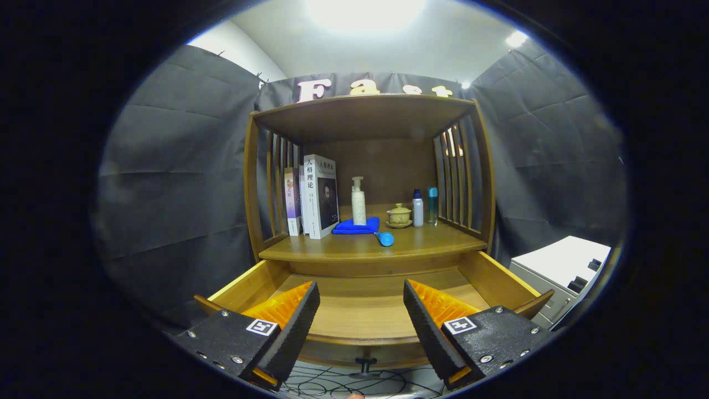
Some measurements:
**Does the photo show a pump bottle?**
Yes.

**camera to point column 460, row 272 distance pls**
40.4 cm.

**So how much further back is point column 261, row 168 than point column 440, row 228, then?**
45.0 cm.

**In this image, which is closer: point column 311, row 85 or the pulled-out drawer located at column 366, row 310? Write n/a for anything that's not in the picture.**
The pulled-out drawer located at column 366, row 310.

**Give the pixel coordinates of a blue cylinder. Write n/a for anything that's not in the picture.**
column 384, row 239

